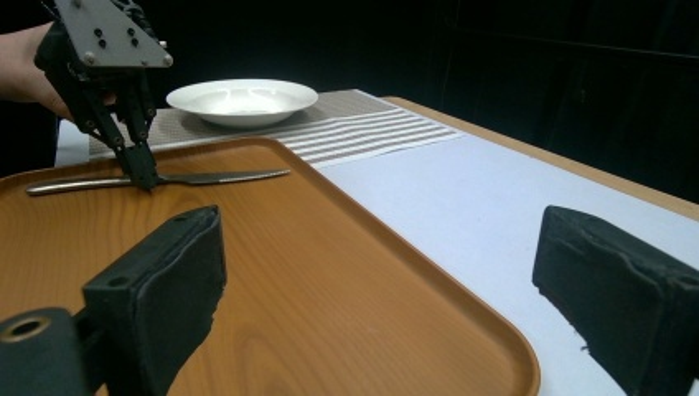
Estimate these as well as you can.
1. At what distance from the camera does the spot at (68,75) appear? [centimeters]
28.1 cm
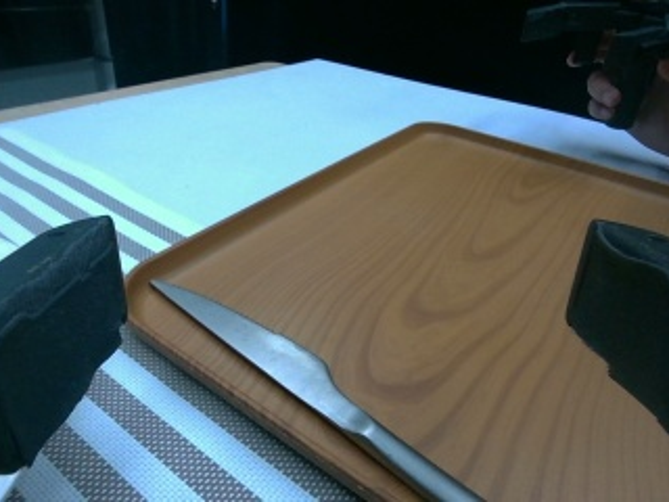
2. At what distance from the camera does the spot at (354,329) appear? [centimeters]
21.4 cm
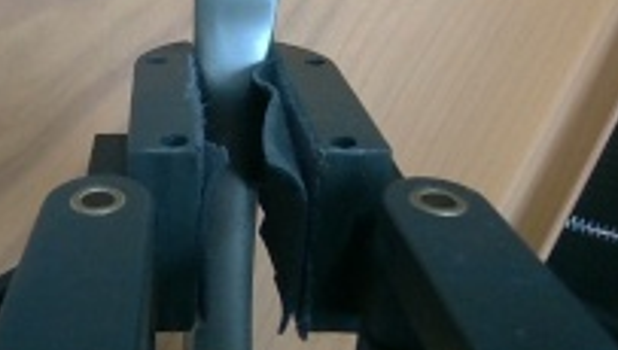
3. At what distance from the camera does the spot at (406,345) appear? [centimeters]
7.7 cm
